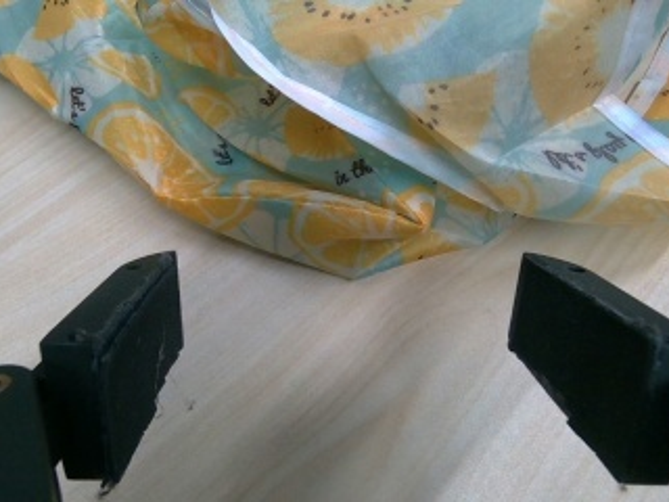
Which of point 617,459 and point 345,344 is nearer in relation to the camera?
point 617,459

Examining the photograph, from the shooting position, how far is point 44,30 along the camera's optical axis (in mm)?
151

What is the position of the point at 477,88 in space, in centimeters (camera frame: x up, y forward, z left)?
(4.4, 12.4, -3.8)

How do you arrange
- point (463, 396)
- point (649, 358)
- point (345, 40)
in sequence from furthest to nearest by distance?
point (463, 396), point (345, 40), point (649, 358)

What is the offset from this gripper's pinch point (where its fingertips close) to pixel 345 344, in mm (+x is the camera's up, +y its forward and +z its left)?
(-22, 30, -1)

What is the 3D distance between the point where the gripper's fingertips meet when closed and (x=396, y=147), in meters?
0.039

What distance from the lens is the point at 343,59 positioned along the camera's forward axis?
12.0cm

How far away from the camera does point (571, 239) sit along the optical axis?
6.53 inches

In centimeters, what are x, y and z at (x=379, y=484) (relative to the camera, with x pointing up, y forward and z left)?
(-6.6, 12.9, -1.3)

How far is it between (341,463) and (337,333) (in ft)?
0.124

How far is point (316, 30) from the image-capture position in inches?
4.75

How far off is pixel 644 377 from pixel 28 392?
0.288ft

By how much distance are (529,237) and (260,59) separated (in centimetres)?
11.0

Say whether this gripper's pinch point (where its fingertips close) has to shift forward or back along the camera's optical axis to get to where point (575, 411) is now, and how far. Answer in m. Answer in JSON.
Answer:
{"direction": "back", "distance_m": 0.032}

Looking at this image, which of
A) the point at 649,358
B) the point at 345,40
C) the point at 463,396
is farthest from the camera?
the point at 463,396

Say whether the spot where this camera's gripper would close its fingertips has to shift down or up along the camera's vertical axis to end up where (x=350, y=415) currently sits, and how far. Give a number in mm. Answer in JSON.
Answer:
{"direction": "down", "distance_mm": 41}

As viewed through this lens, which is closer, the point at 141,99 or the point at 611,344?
the point at 611,344

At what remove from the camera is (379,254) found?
143 millimetres

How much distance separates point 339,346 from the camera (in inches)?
5.64

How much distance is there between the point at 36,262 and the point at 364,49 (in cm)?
12.4

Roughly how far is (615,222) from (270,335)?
0.111 meters

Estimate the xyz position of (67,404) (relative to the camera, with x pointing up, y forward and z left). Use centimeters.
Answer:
(-2.3, 6.5, 4.0)

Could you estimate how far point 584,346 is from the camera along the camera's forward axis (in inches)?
3.12

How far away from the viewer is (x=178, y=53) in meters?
0.157

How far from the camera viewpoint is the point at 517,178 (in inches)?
5.20
